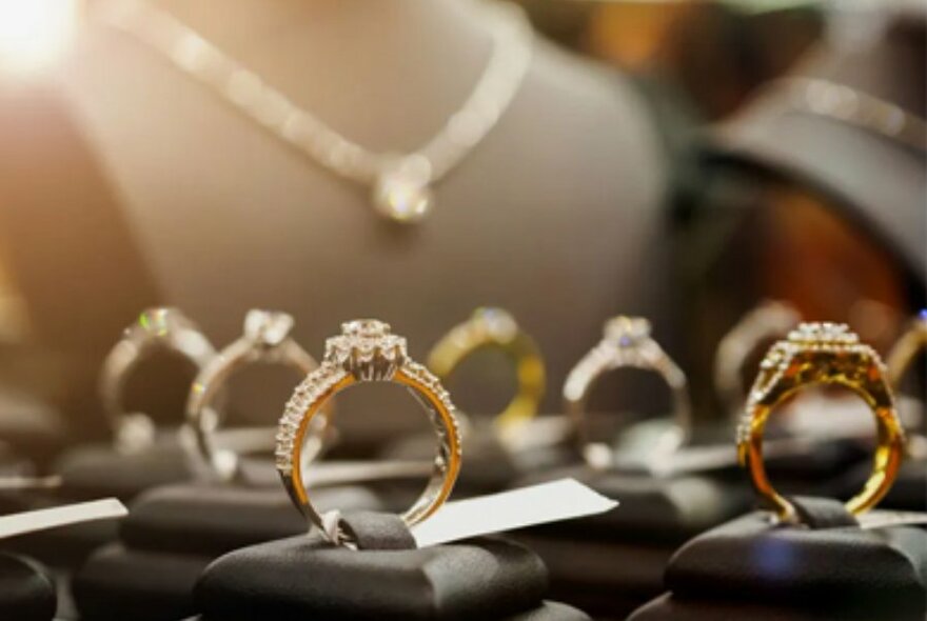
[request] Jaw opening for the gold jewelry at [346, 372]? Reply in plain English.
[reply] In reality, the gold jewelry at [346, 372] is 0.020 metres wide.
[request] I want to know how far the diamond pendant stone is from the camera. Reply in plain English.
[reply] The depth of the diamond pendant stone is 0.395 metres.
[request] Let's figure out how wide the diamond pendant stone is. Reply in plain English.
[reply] Measured across, the diamond pendant stone comes to 0.012 metres.
